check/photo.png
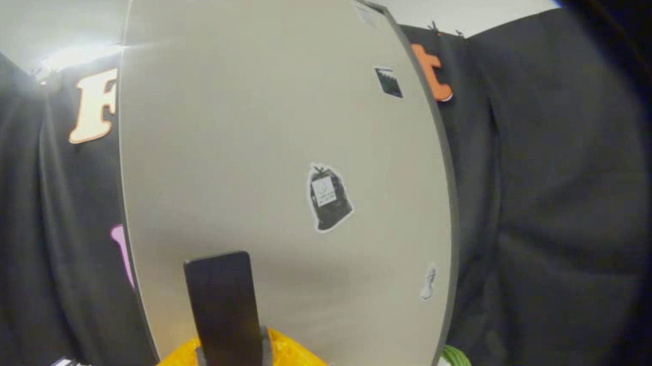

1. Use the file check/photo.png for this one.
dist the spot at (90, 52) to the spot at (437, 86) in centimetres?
127.4 centimetres
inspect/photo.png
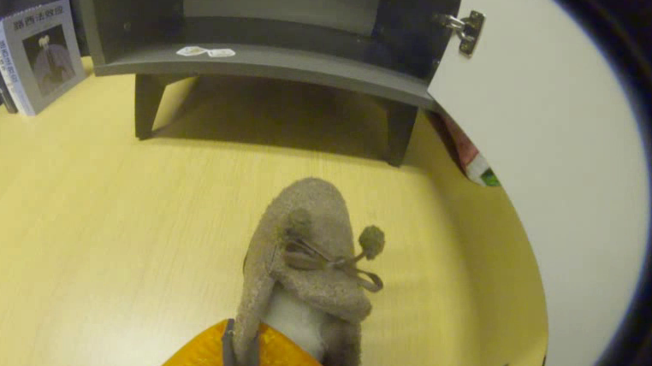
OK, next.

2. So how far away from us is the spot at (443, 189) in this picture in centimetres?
37.7 centimetres
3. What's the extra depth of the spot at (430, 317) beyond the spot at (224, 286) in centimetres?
3.7 centimetres
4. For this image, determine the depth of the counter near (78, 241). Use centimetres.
17.6 centimetres
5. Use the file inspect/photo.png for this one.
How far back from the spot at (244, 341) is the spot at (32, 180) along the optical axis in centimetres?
9.2 centimetres
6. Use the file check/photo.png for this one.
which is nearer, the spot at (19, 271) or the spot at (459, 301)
The spot at (19, 271)
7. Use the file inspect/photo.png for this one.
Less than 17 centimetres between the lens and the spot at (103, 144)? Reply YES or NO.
NO
